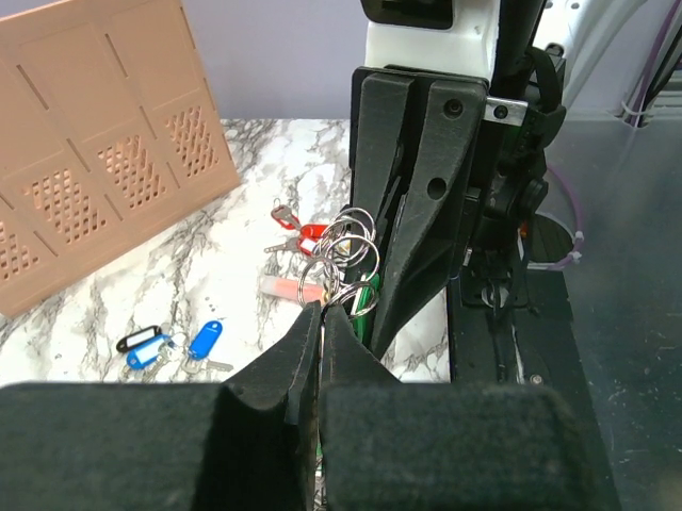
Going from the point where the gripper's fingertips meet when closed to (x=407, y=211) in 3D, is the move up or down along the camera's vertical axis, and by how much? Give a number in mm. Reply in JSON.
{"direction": "up", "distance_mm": 40}

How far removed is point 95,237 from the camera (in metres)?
0.50

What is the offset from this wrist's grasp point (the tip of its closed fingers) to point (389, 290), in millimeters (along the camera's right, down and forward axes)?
(25, -7, 26)

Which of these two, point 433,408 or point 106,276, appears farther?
point 106,276

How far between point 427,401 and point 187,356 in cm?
45.0

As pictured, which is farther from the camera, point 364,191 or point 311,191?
point 311,191

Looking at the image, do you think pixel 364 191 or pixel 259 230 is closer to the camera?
pixel 364 191

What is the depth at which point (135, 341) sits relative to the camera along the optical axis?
0.45 m

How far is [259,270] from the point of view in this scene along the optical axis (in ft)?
1.66

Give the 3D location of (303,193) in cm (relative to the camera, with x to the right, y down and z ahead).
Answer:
(-5.9, -9.5, 59.1)

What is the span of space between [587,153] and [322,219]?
0.40 meters

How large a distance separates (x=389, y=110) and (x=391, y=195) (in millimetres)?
36

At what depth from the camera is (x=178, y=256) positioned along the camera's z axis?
53.0cm

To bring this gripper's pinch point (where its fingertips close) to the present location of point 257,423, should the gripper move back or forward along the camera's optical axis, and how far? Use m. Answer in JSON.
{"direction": "back", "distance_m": 0.105}

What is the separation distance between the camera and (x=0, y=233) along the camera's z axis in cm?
42.7

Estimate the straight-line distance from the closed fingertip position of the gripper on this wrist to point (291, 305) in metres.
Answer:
0.33

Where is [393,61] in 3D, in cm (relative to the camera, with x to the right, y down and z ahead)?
(2.2, -9.1, 19.0)

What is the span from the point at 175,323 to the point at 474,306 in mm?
332

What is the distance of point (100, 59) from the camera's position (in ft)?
1.30

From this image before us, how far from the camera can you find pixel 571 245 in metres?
0.50

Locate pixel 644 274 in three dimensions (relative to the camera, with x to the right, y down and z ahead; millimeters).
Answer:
(338, 15, 466)

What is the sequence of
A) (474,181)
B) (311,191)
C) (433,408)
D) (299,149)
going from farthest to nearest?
(299,149)
(311,191)
(474,181)
(433,408)

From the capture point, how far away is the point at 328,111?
715 mm

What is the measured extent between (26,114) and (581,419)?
58.1 cm

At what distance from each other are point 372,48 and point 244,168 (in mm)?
474

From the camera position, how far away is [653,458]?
0.35 m

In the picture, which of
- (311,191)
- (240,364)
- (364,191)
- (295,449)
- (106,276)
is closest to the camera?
(295,449)
